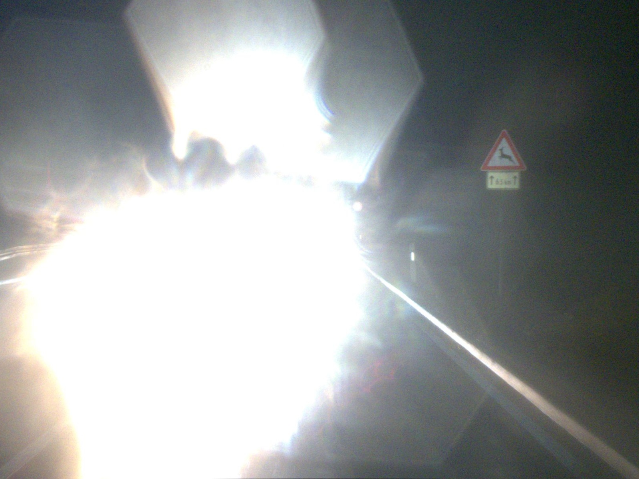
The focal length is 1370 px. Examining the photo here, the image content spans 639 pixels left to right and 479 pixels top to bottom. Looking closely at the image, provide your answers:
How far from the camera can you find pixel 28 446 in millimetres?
8963

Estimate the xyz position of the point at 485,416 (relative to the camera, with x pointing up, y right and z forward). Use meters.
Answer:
(-3.14, 2.96, 24.38)

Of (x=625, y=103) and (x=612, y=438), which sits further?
(x=625, y=103)

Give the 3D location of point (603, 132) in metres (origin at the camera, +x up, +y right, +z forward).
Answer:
(2.06, 5.51, 26.50)

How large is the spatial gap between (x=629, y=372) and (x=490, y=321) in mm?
6425

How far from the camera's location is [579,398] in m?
11.8

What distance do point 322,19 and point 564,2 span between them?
16.2m

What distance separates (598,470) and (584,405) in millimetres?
2550

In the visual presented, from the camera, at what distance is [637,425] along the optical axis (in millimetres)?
10542

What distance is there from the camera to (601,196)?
87.1ft

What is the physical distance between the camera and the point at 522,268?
2430cm

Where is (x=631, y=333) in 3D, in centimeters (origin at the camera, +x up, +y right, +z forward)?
(-109, 365, 1600)

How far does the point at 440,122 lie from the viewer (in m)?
24.5

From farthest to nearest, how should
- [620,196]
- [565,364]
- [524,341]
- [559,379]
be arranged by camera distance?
[620,196] > [524,341] > [565,364] > [559,379]

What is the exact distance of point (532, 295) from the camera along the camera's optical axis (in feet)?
78.1

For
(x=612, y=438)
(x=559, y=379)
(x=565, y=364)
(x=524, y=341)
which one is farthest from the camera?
(x=524, y=341)

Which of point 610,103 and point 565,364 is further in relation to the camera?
point 610,103

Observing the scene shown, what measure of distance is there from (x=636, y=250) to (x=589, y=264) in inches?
56.4

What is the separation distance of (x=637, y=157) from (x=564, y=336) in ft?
23.1

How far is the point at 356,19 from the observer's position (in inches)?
1751

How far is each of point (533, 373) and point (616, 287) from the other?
684cm

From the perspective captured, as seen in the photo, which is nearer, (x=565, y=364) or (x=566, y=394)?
(x=566, y=394)

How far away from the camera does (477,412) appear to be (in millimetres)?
24401
